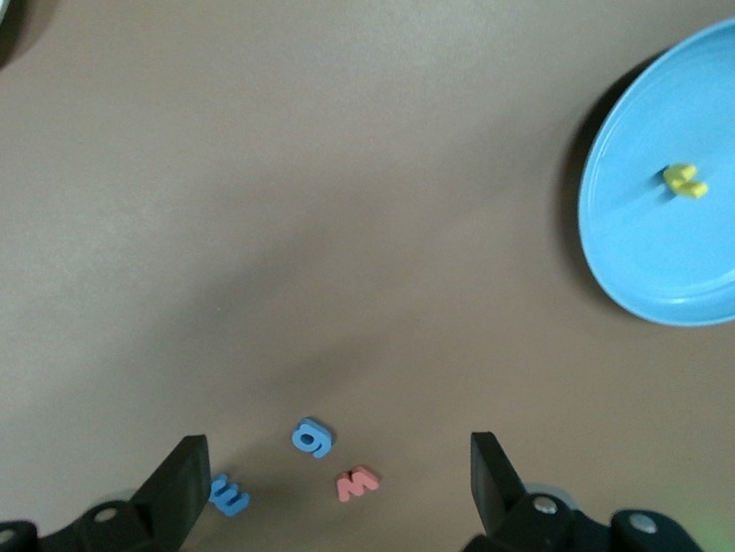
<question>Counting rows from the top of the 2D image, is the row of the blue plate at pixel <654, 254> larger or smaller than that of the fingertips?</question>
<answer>smaller</answer>
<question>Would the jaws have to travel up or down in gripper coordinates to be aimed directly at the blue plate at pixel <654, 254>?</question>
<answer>up</answer>
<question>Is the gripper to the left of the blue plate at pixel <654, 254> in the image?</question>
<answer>yes</answer>
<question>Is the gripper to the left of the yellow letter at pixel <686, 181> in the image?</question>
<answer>yes</answer>
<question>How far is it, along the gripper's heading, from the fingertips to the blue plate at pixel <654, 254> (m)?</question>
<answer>approx. 0.161 meters</answer>
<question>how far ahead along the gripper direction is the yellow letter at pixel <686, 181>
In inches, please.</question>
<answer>approx. 5.2 inches</answer>
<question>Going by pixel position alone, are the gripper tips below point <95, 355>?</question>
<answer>yes</answer>
